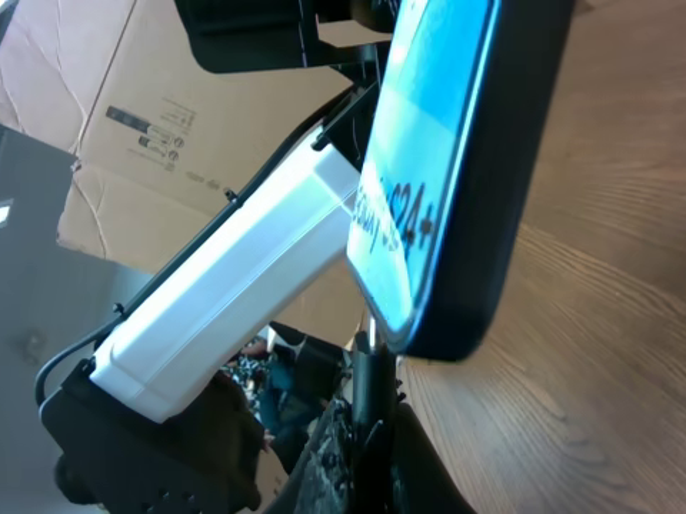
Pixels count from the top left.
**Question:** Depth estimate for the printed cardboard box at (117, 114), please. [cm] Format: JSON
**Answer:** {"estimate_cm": 79.1}

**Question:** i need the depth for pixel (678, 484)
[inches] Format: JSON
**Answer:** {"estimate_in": 13.4}

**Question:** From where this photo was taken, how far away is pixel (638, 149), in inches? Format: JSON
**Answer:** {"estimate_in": 20.4}

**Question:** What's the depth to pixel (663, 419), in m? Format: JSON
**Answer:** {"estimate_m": 0.369}

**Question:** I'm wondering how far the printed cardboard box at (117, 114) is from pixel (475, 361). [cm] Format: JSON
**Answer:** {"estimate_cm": 69.7}

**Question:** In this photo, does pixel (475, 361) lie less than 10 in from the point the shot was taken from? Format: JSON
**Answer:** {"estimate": false}

